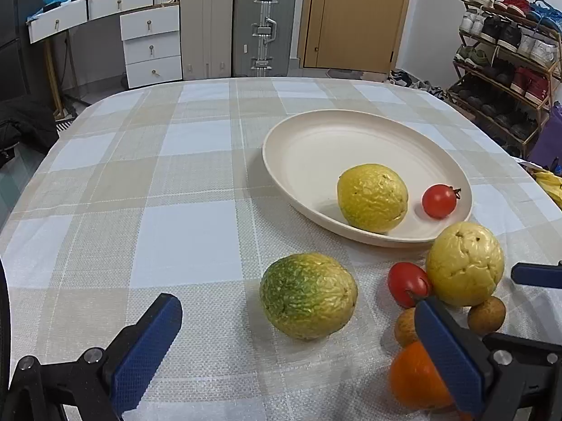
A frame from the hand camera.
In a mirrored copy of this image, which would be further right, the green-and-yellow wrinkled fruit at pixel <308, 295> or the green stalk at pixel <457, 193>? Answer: the green-and-yellow wrinkled fruit
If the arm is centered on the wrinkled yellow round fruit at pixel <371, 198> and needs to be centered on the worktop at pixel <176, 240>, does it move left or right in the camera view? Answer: left
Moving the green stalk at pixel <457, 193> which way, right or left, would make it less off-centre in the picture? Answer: left
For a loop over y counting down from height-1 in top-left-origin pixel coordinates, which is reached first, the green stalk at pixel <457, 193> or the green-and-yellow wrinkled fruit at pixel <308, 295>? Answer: the green-and-yellow wrinkled fruit
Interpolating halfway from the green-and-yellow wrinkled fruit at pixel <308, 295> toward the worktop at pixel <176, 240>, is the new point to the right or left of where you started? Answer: left
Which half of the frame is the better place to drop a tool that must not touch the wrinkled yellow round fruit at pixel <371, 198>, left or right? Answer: left
